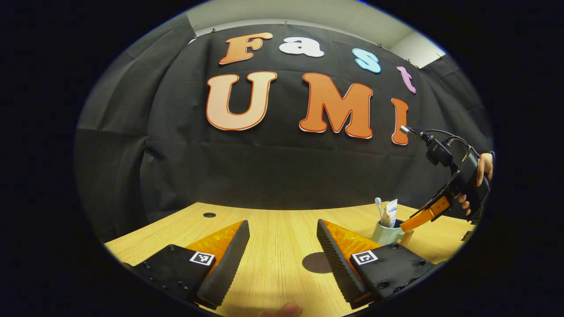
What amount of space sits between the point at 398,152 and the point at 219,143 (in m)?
0.954

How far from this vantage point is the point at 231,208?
1.951 ft

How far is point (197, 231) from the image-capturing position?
0.347 m

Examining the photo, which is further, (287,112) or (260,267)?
(287,112)

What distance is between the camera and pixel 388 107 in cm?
57.7

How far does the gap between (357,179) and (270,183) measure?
422mm

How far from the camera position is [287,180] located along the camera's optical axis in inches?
23.73

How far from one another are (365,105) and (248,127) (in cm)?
58.5

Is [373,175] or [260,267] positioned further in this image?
[373,175]

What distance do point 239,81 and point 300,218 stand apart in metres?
0.740

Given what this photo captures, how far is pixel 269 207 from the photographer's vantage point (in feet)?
2.028

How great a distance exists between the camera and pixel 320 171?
605 millimetres

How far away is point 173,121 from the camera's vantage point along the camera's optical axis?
469 mm

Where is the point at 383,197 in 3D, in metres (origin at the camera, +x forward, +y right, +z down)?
(0.655, 0.605, 0.237)

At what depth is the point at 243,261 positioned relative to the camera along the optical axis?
249 mm

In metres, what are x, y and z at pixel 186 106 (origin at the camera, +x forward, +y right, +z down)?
(0.505, -0.450, -0.297)

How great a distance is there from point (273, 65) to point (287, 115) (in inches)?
12.19

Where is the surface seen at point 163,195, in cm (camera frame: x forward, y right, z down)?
(46.5, -54.5, 17.8)

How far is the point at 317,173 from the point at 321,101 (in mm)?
368

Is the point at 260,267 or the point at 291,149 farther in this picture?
the point at 291,149

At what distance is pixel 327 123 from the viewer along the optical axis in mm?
574
